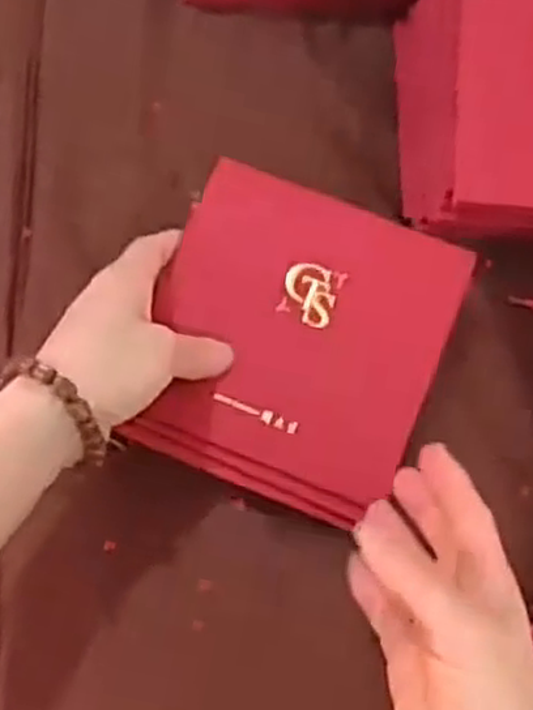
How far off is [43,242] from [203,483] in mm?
163

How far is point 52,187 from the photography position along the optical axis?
520 millimetres

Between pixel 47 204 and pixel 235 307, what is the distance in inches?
5.35

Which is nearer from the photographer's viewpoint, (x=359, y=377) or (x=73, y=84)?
(x=359, y=377)

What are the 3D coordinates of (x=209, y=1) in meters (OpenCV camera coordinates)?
(-0.034, -0.213, 0.565)

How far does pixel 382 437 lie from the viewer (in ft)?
1.441

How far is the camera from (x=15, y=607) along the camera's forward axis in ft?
1.399

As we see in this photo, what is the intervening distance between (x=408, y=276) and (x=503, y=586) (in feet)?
0.570

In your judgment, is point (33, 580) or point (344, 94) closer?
point (33, 580)

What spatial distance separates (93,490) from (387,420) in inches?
5.69

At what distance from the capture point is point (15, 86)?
0.545 metres

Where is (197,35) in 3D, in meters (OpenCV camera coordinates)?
(-0.041, -0.193, 0.566)

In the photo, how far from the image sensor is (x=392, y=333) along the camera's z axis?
45.4cm

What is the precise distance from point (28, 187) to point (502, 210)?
0.259m

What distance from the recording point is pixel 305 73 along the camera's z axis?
1.831ft

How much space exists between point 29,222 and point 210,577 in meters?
0.218

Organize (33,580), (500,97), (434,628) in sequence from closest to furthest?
(434,628), (33,580), (500,97)

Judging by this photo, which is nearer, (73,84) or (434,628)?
(434,628)

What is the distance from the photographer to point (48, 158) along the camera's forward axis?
528 millimetres

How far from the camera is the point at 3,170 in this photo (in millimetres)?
522

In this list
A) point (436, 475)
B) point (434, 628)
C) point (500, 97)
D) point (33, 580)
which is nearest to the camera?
point (434, 628)

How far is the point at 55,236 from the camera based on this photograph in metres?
0.507

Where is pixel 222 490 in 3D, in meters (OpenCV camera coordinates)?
(-0.021, 0.065, 0.445)
